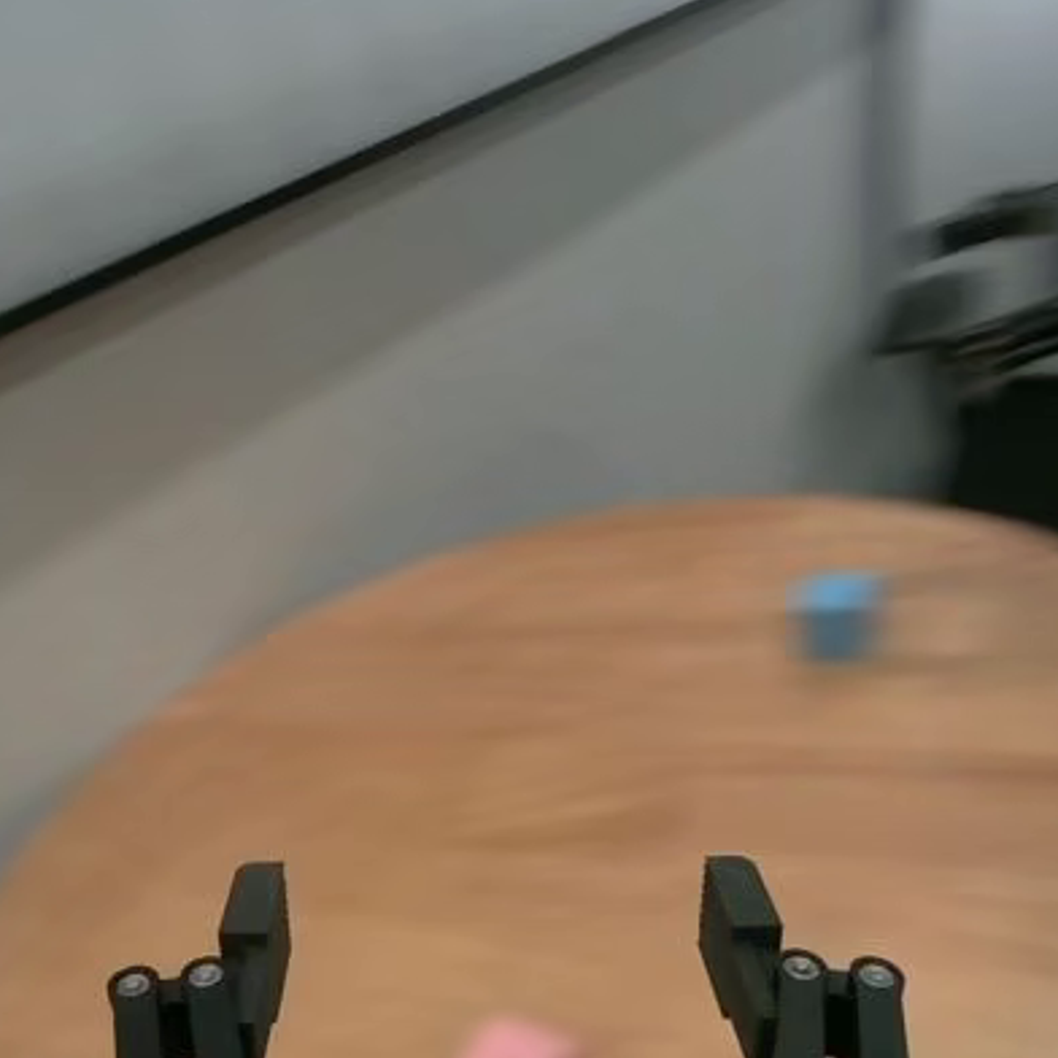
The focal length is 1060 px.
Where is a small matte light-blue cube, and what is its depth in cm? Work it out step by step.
Position in the image: (838, 605)
Opposite edges: (838, 573), (838, 659)
Size in pixels = 659 - 573 = 86 px
Actual size ≈ 4.0 cm
Distance from the camera = focal length * actual size / size in pixels = 1060 * 4.0 / 86 = 49.3 cm
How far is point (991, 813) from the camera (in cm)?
39.4
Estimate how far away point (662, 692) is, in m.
0.517
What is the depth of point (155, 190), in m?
0.591
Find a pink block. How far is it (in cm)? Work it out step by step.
Position in the image: (508, 1051)
Opposite edges: (465, 1051), (581, 1051)
Size in pixels = 581 - 465 = 116 px
Actual size ≈ 3.7 cm
Distance from the camera = focal length * actual size / size in pixels = 1060 * 3.7 / 116 = 33.8 cm
